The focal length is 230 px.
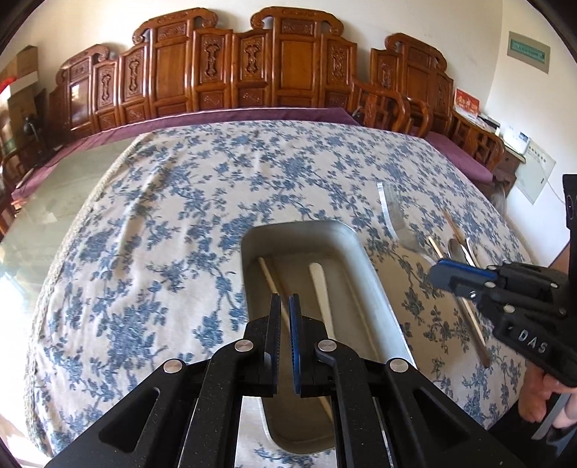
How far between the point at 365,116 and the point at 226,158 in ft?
2.898

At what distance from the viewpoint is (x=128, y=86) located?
0.898 meters

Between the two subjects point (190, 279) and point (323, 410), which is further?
point (190, 279)

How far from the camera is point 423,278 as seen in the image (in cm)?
26.9

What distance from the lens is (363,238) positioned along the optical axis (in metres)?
0.311

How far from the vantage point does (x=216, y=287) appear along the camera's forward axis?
0.240m

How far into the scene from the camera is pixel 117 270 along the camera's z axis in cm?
23.6

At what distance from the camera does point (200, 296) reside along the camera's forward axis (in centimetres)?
22.9

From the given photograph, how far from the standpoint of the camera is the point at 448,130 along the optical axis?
124.7 cm

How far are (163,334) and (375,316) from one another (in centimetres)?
21.4

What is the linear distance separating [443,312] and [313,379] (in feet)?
0.845

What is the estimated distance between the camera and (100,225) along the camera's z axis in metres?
0.289

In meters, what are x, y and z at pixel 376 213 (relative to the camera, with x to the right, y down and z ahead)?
(0.142, -0.034, 0.352)

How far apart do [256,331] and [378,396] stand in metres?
0.057

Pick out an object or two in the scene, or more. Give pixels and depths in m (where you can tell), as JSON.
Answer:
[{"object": "white utensil", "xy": [321, 285], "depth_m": 0.250}, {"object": "tray", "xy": [297, 226], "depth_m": 0.246}, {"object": "wooden chopstick", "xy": [269, 279], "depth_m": 0.246}, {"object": "fork", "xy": [396, 218]}]

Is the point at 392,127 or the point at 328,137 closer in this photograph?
the point at 328,137

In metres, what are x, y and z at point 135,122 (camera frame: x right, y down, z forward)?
(-0.913, -0.683, 1.034)

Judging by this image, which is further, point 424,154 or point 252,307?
point 424,154
